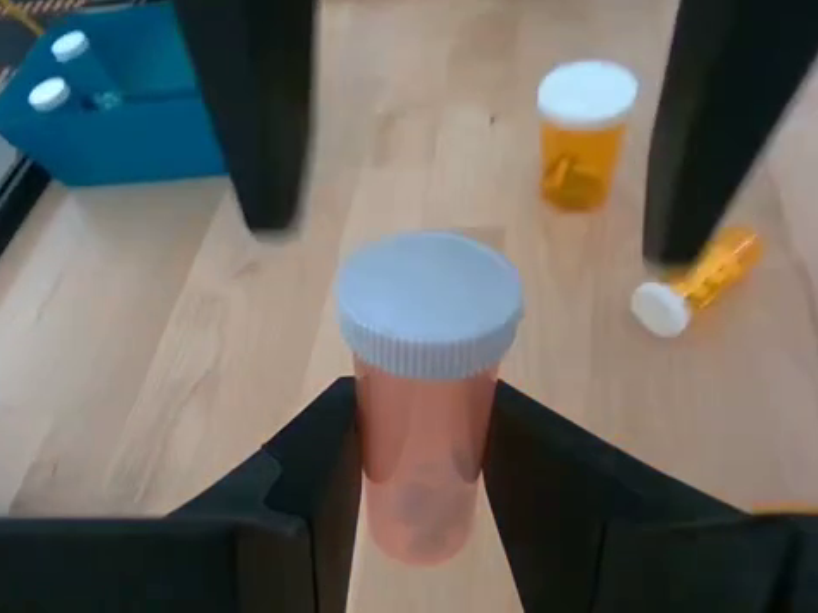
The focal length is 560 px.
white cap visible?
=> Yes
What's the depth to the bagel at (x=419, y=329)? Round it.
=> This photo doesn't show any bagel.
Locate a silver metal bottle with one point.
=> I'd need a view that shows the silver metal bottle, and this one doesn't.
